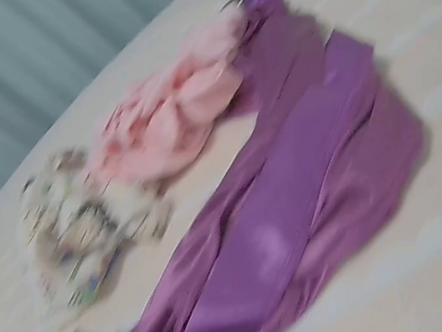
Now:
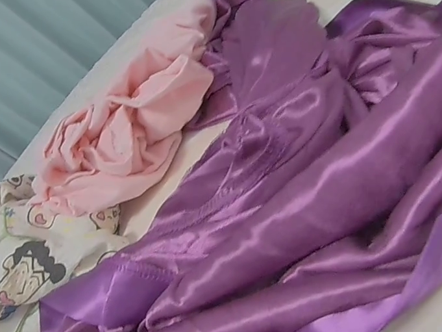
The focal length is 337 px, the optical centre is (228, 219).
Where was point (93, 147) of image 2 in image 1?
[144, 130]
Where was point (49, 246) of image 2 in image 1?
[104, 207]
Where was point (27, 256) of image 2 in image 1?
[86, 213]
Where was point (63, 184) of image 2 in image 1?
[117, 158]
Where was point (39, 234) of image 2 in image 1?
[96, 197]
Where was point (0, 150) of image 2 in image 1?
[26, 123]
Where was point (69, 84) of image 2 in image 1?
[96, 62]
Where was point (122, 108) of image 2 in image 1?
[169, 100]
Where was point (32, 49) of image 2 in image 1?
[62, 26]
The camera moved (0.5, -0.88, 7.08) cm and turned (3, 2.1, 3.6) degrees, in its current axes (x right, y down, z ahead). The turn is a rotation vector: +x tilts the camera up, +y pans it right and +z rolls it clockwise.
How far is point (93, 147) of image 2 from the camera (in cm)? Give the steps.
In image 1: (144, 130)
Lens distortion: too large to triangulate
Depth by eye ≈ 24.6 cm
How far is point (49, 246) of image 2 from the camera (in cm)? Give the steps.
In image 1: (104, 207)
Lens distortion: too large to triangulate
Depth by eye ≈ 21.7 cm
